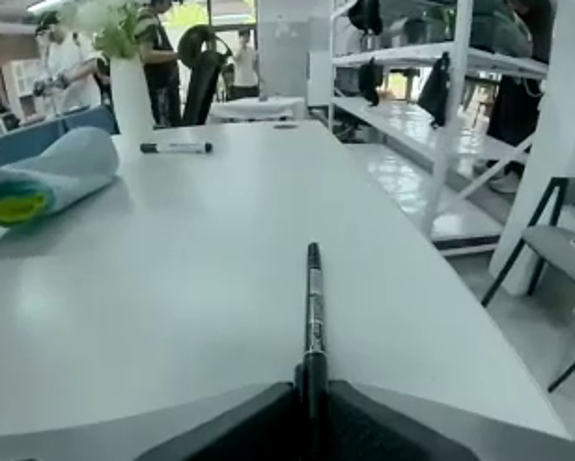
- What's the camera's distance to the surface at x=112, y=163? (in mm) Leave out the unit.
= 352
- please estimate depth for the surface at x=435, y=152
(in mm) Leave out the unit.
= 1019
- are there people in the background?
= Yes, a few people.
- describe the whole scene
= A gripper is at the bottom of the view over a white table, with a dark pen between its jaws. Another marker, a bluish-grey soft-looking item and a white vase of flowers are further along the table. Behind it are white metal shelves on the right and several people in a bright room.
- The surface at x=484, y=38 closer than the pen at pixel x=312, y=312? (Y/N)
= N.
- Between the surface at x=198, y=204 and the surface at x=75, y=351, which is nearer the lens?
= surface at x=75, y=351
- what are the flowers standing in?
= A white vase.
